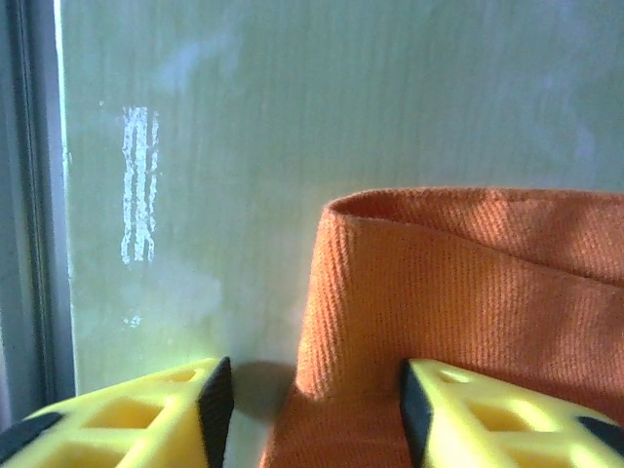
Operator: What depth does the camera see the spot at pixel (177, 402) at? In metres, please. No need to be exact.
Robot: 0.07 m
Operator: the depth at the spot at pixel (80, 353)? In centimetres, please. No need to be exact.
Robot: 9 cm
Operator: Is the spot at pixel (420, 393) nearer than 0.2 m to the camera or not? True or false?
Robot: true
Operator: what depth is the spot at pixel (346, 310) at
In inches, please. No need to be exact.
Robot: 3 in
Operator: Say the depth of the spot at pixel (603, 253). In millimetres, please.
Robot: 88 mm
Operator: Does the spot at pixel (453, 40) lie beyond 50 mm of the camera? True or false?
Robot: true
